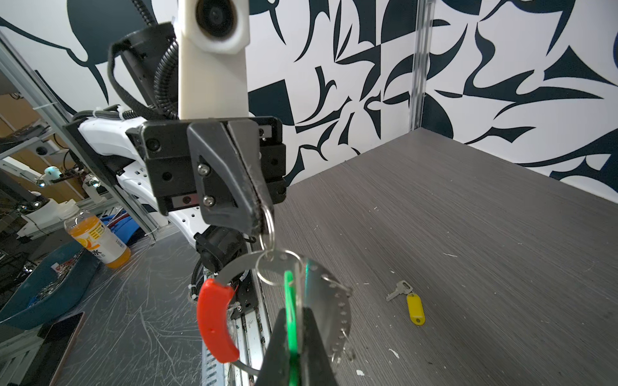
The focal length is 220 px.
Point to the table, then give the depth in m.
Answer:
[468, 233], 0.451 m

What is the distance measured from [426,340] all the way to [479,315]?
0.310 ft

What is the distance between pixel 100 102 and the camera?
0.527 metres

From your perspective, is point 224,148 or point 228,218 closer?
point 224,148

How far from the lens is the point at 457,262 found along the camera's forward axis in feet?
1.354

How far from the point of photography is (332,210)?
23.65 inches

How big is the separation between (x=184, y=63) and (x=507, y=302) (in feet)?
1.702

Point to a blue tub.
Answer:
(40, 294)

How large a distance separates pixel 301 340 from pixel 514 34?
0.783 meters

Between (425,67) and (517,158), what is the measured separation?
1.276 feet

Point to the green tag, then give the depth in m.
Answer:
(290, 301), 0.079 m

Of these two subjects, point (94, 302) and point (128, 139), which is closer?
point (128, 139)

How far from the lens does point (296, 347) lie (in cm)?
7.1

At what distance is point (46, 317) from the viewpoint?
1.679 feet

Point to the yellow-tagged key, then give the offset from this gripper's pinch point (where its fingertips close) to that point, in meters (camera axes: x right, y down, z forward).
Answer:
[415, 308], offset (0.206, 0.130, 0.271)

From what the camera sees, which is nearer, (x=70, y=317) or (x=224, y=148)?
(x=224, y=148)

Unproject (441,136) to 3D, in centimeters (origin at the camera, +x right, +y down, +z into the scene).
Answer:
(50.5, -18.8, 74.3)

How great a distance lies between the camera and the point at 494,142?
624 millimetres

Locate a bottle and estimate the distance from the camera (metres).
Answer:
(100, 245), 0.585 metres

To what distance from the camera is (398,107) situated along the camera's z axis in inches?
32.24

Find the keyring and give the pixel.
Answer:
(341, 311)

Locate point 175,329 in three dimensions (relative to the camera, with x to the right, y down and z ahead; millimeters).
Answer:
(-245, 259, 445)

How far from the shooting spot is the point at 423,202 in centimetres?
54.3
